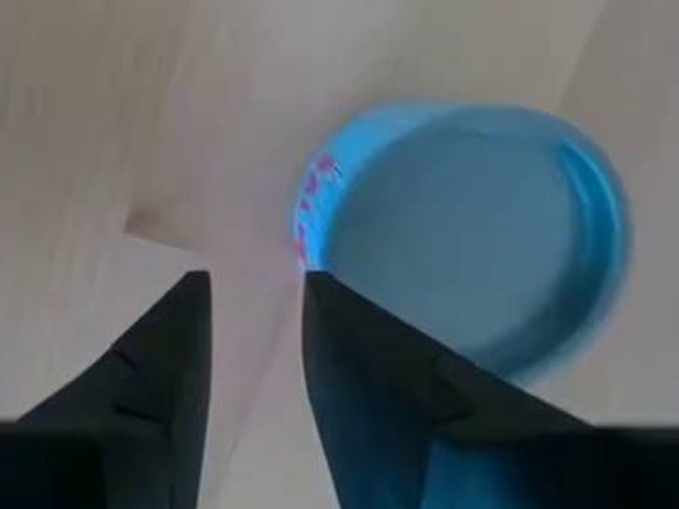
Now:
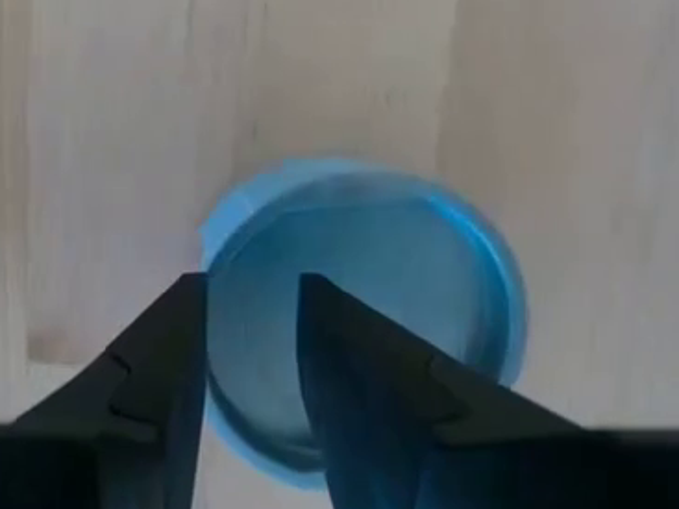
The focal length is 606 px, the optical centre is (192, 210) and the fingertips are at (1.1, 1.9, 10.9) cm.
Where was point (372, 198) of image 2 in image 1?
[488, 140]
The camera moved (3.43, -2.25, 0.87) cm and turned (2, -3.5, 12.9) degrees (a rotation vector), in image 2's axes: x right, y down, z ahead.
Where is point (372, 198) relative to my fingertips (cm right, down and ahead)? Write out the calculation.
Same point in image 1: (488, 140)
Lens distortion: small
Corrected for the turn = (488, 140) rotated by (-2, 3.5, -12.9) degrees = (512, 89)
Shift in x = 512 - 372 = 140 px
Pixels from centre = 512 - 192 = 320 px
Depth = (focal length * move right - pixels from centre * move ahead) / shift = (606 * 3.43 - 320 * 0.87) / 140 = (2078.58 - 278.4) / 140 = 1800.18 / 140 = 12.9 cm
Right of the camera = (x - centre x) * depth / focal length = (372 - 192) * 12.9 / 606 = 3.8 cm
Down from the camera = (y - centre y) * depth / focal length = (198 - 210) * 12.9 / 606 = -0.3 cm
From the fingertips = (right, down, depth) - fingertips = (3.8, -0.3, 12.9) - (1.1, 1.9, 10.9) = (2.7, -2.2, 2.0) cm
Would closing now pinch that exact spot? no
